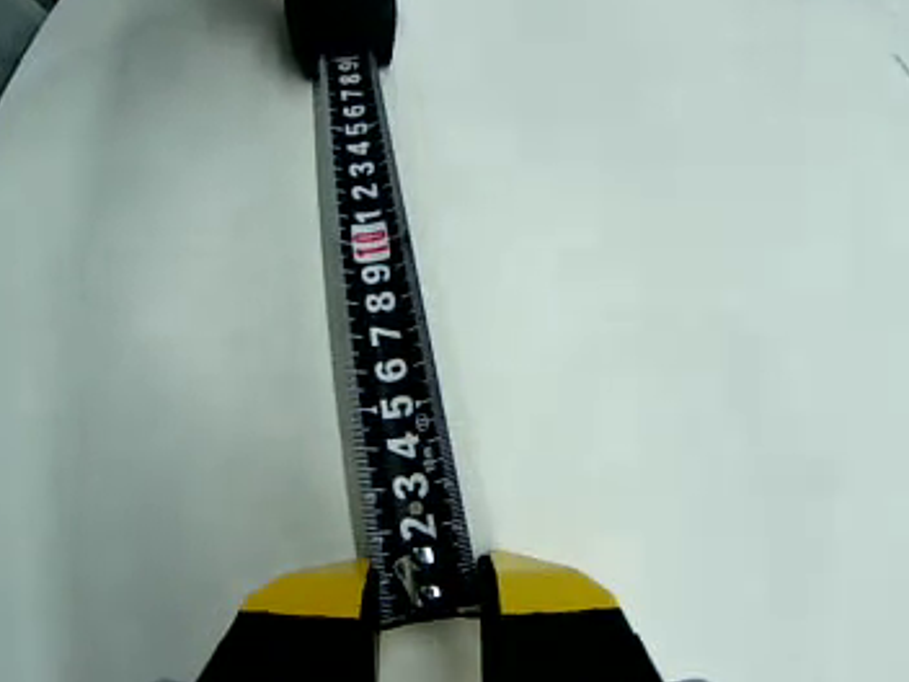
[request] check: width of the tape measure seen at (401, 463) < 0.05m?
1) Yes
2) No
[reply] 1
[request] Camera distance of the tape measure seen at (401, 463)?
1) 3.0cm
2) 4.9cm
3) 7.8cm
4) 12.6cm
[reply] 4
